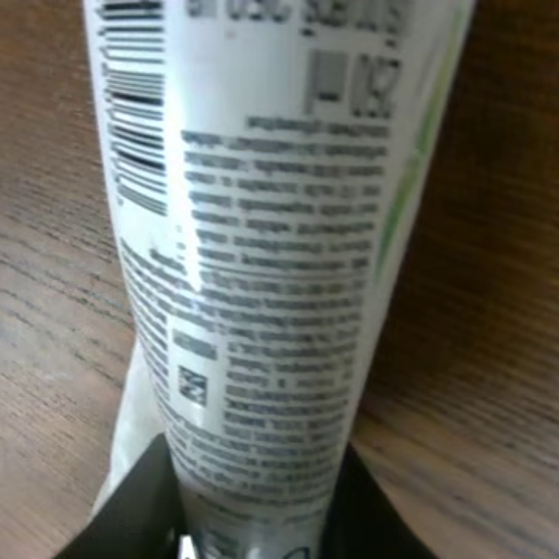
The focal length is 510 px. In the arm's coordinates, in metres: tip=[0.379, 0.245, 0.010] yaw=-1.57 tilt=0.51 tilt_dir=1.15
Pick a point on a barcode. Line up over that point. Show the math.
Barcode: pixel (132, 31)
Spot straight below the gripper: (242, 462)
Gap right in the image ≈ -0.002 m
Gap up in the image ≈ 0.070 m
Image right, in the arm's axes = (cos(yaw), sin(yaw)) = (cos(-1.57), sin(-1.57)) = (0.001, -1.000)
Image up, in the arm's axes = (-sin(yaw), cos(yaw)) = (1.000, 0.001)
Move = gap right × image right + gap up × image up = -0.002 × (0.001, -1.000) + 0.070 × (1.000, 0.001) = (0.070, 0.002) m
Target = tip + move = (0.379, 0.245) + (0.070, 0.002) = (0.449, 0.247) m
Distance to move = √(0.070² + 0.002²) = 0.070 m
Lined up already (within 0.02 m)? 0.070 ≥ 0.02, so no
